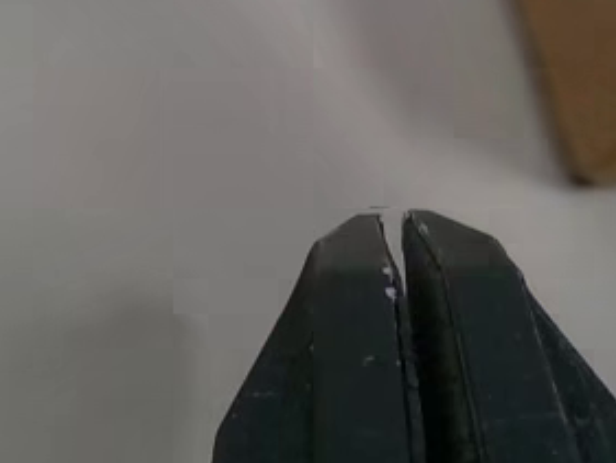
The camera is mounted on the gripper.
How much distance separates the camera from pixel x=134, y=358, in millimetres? Approximately 104 millimetres.
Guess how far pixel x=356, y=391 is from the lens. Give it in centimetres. Approximately 6.5 centimetres.
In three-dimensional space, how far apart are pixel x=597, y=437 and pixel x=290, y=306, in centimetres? Approximately 2.9 centimetres.
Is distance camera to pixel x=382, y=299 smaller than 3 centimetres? No.
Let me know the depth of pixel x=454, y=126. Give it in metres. Approximately 0.147 metres.
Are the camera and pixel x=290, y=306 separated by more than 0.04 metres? Yes.
